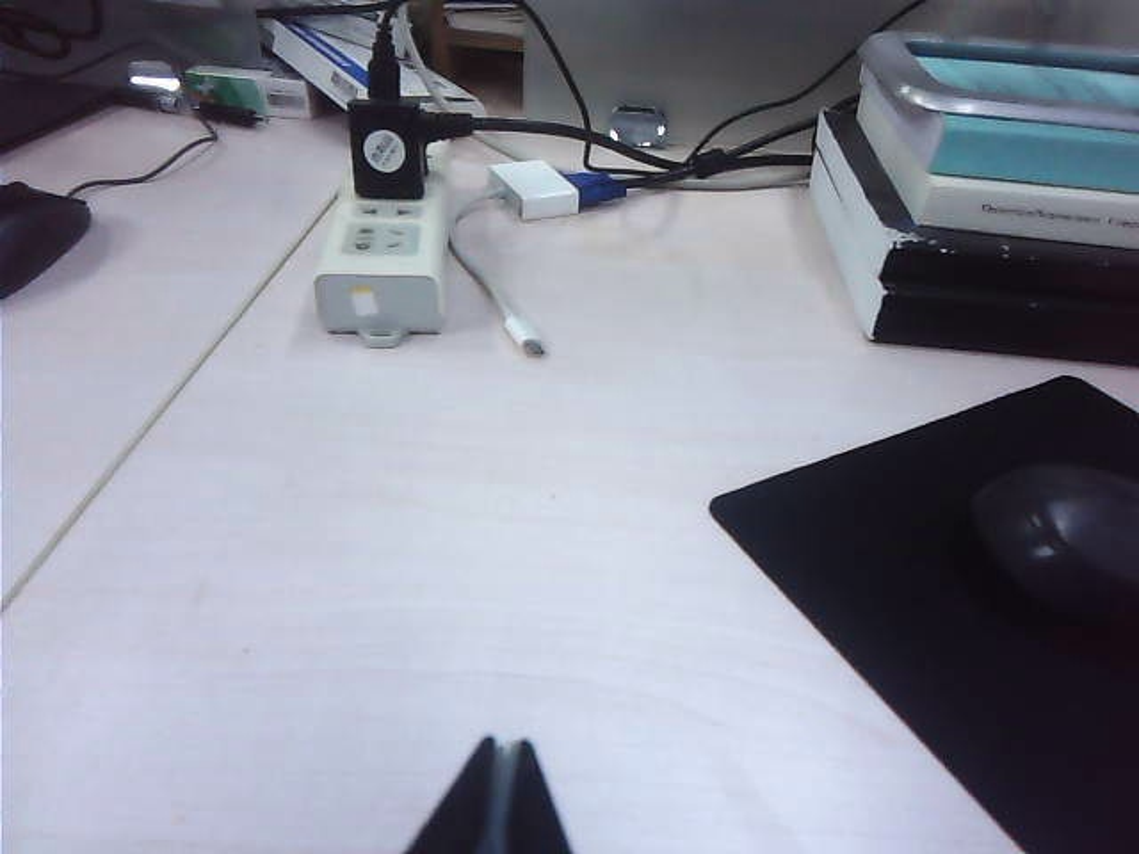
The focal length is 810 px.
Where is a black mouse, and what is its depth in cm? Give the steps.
Position in the image: (1058, 525)
Endpoints: (1055, 465), (1055, 611)
Apparent size = 611 - 465 = 146 px
Physical size: about 5.0 cm
Depth = focal length * physical size / apparent size = 810 * 5.0 / 146 = 27.7 cm
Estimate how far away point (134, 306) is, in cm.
39.2
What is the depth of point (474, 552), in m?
0.279
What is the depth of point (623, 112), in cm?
60.6
